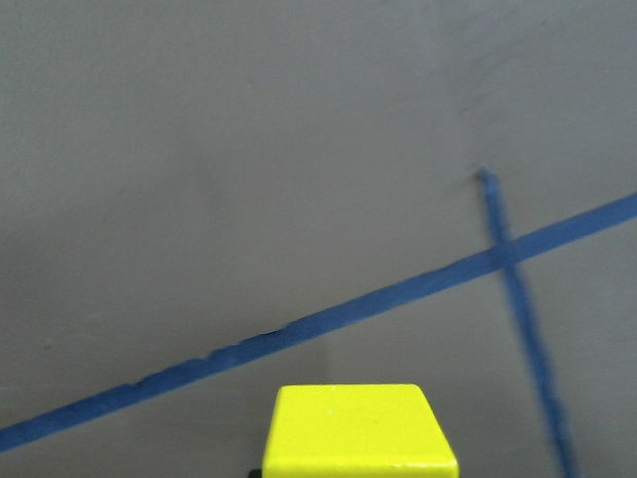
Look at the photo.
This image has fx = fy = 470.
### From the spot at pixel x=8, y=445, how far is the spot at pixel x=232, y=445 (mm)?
Approximately 96 mm

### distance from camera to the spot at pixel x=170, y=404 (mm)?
Approximately 201 mm

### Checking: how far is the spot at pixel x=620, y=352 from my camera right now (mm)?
Approximately 202 mm

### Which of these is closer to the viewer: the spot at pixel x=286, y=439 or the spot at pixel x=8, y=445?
The spot at pixel x=286, y=439

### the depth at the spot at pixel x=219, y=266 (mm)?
Approximately 199 mm

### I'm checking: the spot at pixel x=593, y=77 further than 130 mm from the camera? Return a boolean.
True

